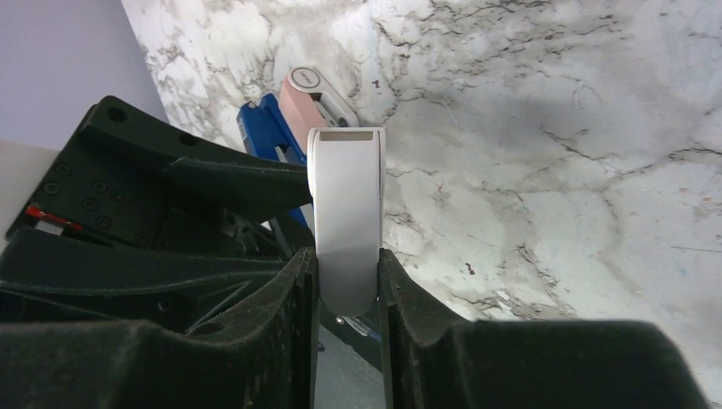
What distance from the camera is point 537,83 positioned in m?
0.165

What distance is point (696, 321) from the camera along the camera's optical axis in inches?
6.30

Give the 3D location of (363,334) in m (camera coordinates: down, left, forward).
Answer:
(0.144, 0.000, 0.418)

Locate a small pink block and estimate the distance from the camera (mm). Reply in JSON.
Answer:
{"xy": [311, 94], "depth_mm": 265}

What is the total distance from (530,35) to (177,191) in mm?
187

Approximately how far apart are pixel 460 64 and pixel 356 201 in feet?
0.350

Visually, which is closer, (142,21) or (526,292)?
(526,292)

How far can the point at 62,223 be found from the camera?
15.5cm

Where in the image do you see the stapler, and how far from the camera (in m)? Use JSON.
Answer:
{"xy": [263, 132], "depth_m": 0.326}

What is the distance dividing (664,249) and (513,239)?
0.070 meters

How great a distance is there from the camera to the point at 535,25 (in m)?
0.155

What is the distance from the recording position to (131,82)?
61.0cm

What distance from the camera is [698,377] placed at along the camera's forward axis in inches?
6.71

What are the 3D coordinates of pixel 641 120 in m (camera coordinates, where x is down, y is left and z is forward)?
(-0.034, -0.109, 0.143)

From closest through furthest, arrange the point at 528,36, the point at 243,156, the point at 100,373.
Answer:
the point at 100,373 → the point at 528,36 → the point at 243,156

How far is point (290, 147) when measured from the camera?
337 millimetres

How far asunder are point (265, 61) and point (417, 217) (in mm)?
192

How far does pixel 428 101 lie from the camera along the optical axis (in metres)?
0.214

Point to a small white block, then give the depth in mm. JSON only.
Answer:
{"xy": [345, 204], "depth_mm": 128}

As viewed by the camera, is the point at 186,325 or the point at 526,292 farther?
the point at 526,292
